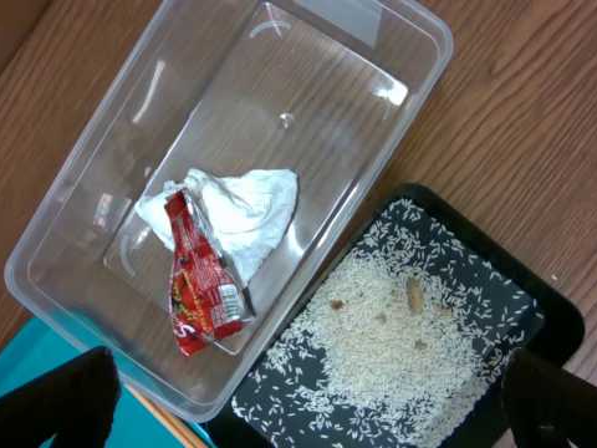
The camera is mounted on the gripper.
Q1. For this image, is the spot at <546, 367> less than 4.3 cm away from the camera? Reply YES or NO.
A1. NO

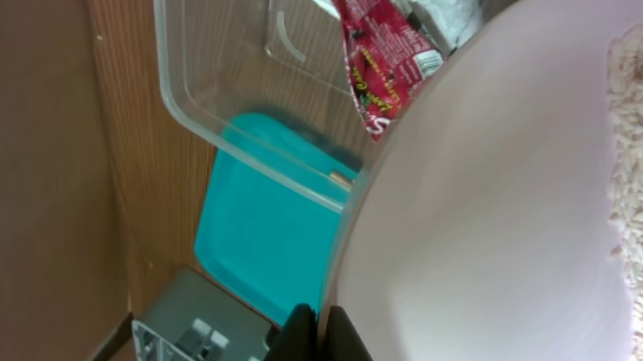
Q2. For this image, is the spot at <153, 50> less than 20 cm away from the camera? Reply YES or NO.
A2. NO

